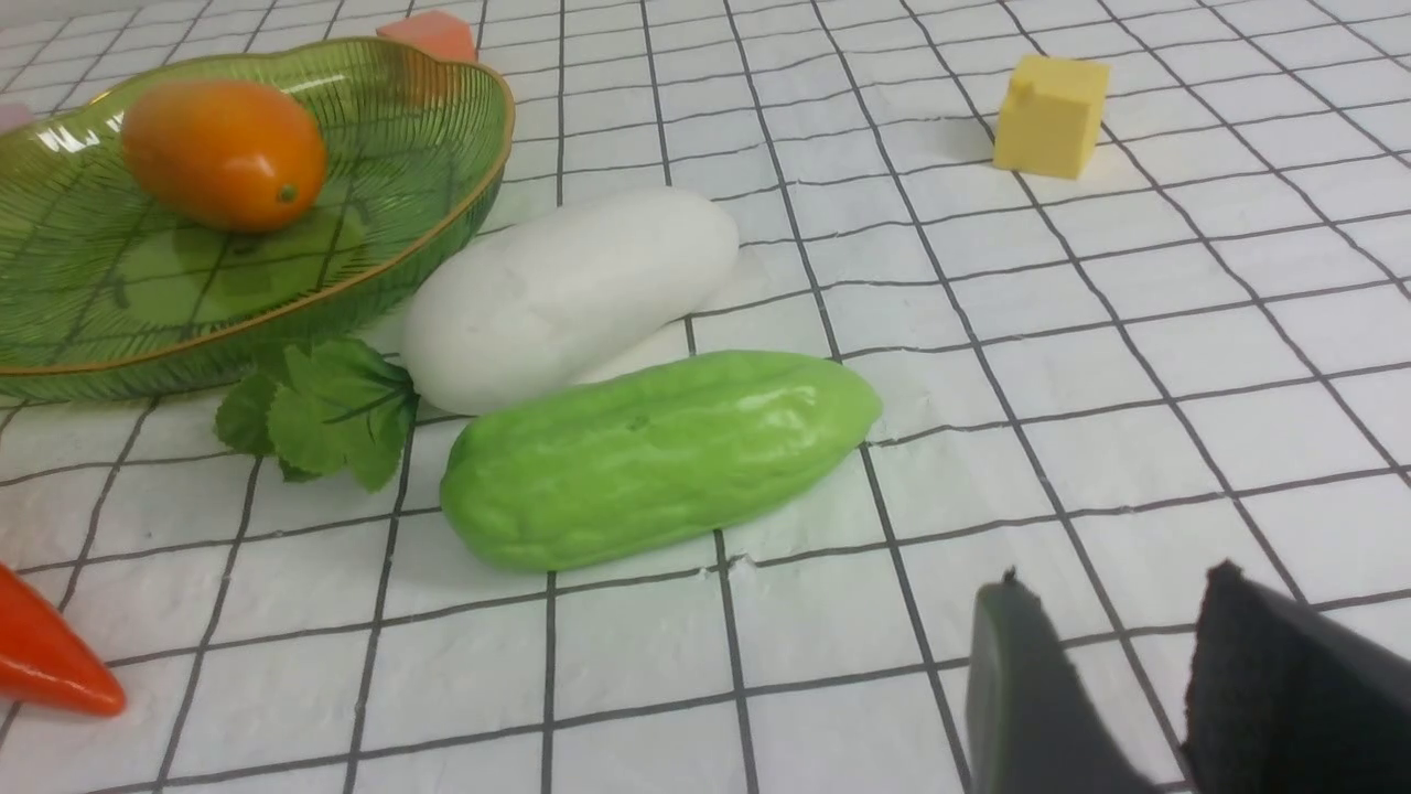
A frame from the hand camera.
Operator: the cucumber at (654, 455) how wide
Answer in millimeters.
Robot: 48mm
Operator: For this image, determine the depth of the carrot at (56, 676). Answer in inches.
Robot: 10.2in
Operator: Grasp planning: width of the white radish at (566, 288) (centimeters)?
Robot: 5.3cm
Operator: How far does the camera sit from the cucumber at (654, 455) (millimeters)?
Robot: 259mm
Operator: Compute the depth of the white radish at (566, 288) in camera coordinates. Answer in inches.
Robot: 12.4in
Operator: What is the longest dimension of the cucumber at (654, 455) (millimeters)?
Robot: 127mm
